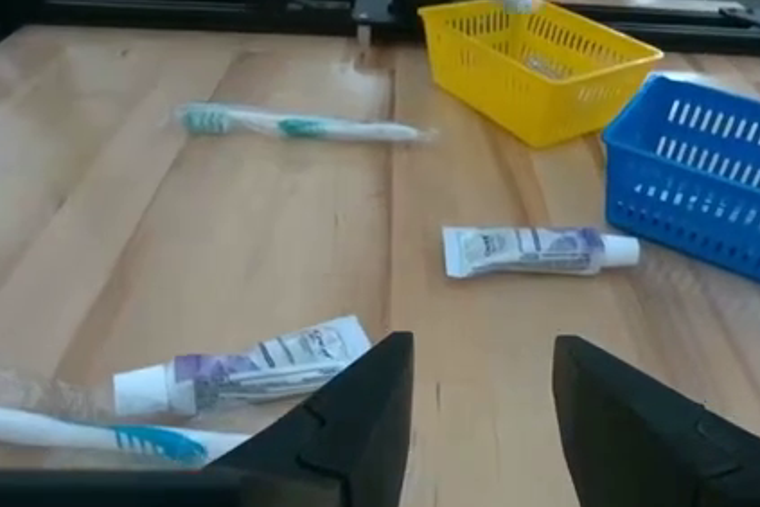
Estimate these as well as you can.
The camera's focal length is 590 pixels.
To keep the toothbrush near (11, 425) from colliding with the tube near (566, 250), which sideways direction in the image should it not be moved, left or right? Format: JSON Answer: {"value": "right"}
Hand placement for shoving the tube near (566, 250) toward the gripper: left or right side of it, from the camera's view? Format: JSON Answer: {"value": "right"}
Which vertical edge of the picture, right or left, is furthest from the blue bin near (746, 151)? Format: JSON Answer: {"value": "left"}
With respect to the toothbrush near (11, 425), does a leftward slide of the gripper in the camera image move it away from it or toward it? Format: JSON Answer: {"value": "toward it"}
